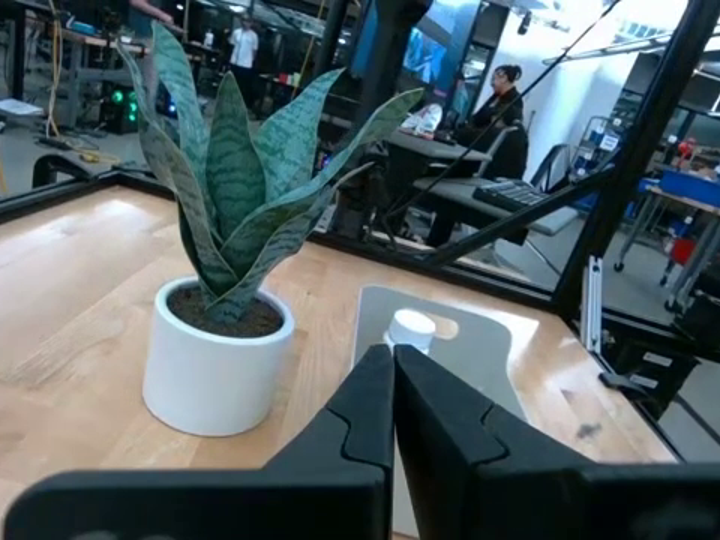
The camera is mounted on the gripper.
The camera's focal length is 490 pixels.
<question>What's the distance to the spot at pixel column 288, row 29 from the camera position?</question>
<answer>357.1 centimeters</answer>
<question>In this image, which is closer: the spot at pixel column 185, row 402 or the spot at pixel column 144, row 341?</question>
<answer>the spot at pixel column 185, row 402</answer>
<question>does the camera sit more than 50 centimeters from the spot at pixel column 572, row 255</question>
<answer>yes</answer>
<question>Say the depth of the spot at pixel column 108, row 225.</question>
<answer>58.4 centimeters</answer>
<question>What is the distance between the camera and the spot at pixel column 66, row 44?</question>
<answer>351.3 centimeters</answer>
